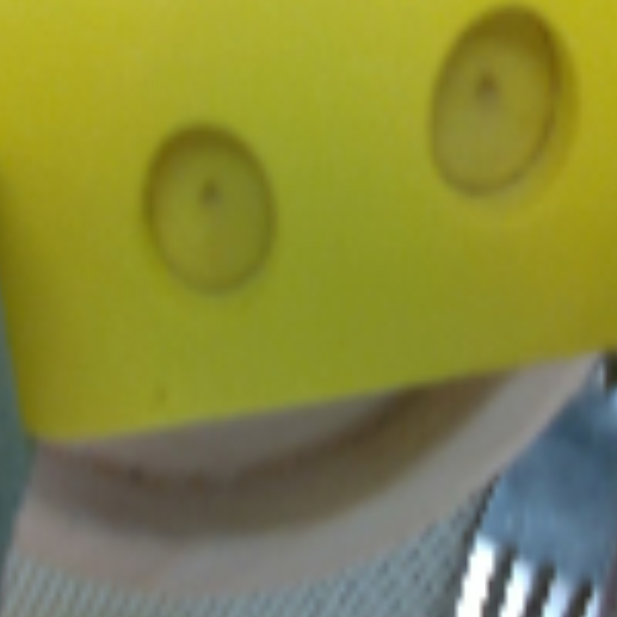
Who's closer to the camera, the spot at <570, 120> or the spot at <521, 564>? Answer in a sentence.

I'd say the spot at <570, 120>.

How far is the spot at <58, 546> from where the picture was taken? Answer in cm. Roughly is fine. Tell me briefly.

About 10 cm.

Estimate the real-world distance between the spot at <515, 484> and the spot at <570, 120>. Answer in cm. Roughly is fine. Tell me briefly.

Straight line: 6 cm.

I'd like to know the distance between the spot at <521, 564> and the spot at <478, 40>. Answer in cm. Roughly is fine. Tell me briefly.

Looks like 8 cm.

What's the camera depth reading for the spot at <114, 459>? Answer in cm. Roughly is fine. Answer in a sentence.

The camera is 11 cm from the spot at <114, 459>.

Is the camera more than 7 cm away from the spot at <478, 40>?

Nope

